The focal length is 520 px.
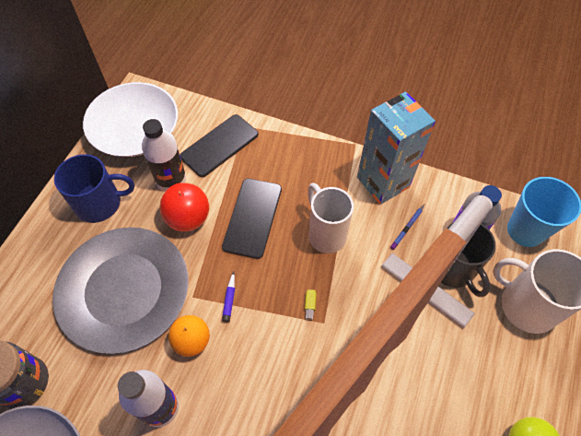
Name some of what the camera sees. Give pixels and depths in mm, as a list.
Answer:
- bottle (162,155): 841 mm
- phone (252,218): 897 mm
- plug (310,303): 818 mm
- cup (547,206): 872 mm

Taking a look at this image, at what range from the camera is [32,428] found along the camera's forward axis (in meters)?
0.723

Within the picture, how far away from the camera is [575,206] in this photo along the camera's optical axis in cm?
81.7

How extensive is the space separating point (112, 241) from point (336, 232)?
1.245ft

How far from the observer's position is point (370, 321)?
51.9cm

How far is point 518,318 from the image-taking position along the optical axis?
0.794m

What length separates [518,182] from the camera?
1666 millimetres

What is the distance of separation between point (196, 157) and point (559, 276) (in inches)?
25.38

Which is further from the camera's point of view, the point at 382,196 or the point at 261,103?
the point at 261,103

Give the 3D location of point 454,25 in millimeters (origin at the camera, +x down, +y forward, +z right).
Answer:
(-744, 2018, 633)

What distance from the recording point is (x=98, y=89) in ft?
3.750

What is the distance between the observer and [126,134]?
3.255ft

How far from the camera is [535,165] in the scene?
1698 mm

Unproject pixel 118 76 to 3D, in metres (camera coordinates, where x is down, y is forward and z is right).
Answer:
(-0.514, 1.882, -0.629)

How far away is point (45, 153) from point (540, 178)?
3.036 ft

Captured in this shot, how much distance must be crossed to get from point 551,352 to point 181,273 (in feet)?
1.945
